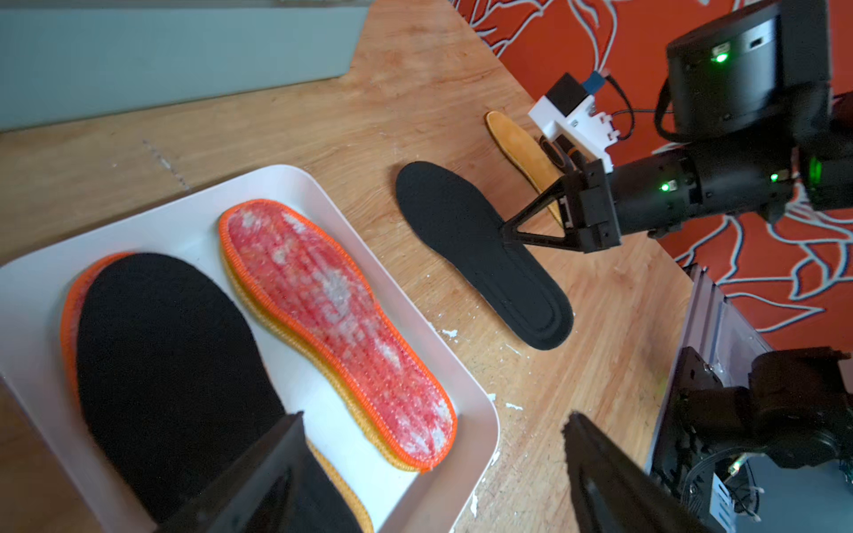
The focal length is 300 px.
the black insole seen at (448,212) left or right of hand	right
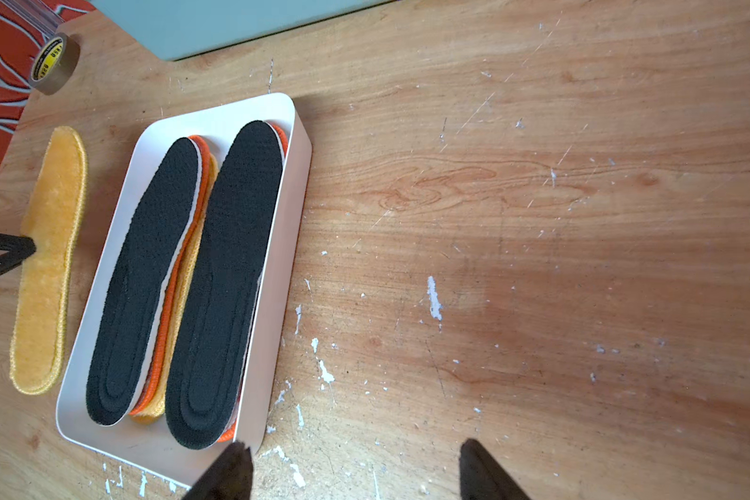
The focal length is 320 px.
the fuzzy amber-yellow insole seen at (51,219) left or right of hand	left
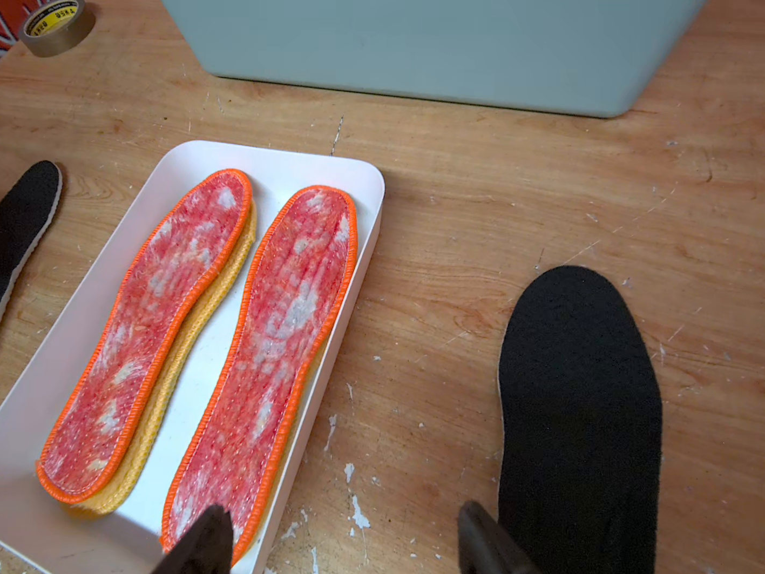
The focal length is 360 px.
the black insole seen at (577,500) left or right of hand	right
